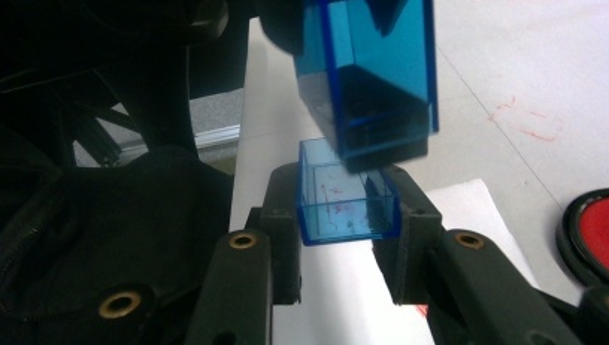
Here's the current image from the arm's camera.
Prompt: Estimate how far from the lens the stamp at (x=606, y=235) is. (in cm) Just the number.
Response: 15.5

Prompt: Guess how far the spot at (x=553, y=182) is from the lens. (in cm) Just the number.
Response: 19.3

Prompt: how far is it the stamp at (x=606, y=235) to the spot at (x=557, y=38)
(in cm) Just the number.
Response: 21.8

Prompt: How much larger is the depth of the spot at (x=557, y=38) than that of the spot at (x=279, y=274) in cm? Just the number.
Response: 21.0

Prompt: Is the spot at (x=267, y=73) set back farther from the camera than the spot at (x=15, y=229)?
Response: yep

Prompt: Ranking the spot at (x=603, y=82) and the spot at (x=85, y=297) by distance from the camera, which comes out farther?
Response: spot at (x=603, y=82)

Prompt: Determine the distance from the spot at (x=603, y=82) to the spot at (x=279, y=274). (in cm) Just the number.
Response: 29.6

